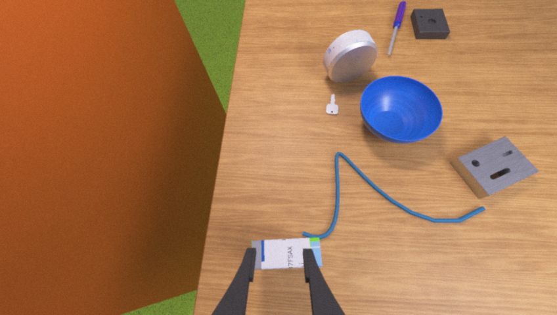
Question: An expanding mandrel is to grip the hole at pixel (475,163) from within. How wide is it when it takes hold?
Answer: About 11 millimetres.

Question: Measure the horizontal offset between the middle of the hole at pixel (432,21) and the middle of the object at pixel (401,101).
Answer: About 246 millimetres.

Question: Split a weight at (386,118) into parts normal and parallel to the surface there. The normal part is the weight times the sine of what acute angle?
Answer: About 90°.

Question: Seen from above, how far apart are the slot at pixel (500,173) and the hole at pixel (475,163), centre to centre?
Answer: About 32 millimetres.

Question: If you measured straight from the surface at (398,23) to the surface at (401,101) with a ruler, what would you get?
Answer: About 188 millimetres.

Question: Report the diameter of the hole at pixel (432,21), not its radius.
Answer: About 15 millimetres.

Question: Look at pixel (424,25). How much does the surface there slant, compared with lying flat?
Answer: About 1°.

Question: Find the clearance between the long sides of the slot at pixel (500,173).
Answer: About 7 millimetres.

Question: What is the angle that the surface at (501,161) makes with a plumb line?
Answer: About 90°.

